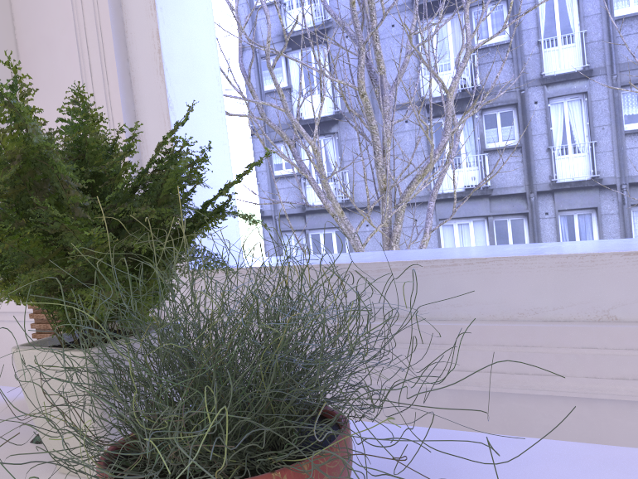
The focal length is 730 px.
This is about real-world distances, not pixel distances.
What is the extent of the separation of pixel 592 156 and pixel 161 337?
4.07 meters

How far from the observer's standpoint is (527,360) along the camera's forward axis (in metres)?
1.17

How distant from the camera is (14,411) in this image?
1342mm

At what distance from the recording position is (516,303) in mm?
1217

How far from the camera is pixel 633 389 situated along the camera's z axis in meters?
1.08

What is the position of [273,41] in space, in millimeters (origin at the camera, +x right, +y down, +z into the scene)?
(-339, -1499, 5569)

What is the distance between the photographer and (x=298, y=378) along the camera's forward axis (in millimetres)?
652

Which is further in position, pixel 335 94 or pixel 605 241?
pixel 335 94

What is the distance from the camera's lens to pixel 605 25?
4.17 meters

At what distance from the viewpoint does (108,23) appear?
1.66 metres

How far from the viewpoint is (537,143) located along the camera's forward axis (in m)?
4.49

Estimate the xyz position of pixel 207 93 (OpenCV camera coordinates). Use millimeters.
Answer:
(-260, -342, 1735)

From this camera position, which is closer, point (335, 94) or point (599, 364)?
point (599, 364)

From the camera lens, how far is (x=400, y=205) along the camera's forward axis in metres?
3.09

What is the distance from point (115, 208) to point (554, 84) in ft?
13.0

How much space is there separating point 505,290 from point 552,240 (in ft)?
11.4

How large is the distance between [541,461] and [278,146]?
497 centimetres

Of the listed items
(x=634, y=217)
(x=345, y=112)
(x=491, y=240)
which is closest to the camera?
(x=634, y=217)

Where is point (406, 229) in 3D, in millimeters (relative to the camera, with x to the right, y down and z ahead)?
(611, -72, 5100)

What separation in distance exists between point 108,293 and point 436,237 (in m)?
4.25

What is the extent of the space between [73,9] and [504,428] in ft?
4.26

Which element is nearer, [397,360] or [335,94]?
[397,360]

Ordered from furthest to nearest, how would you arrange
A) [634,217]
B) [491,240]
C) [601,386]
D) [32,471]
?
[491,240], [634,217], [601,386], [32,471]
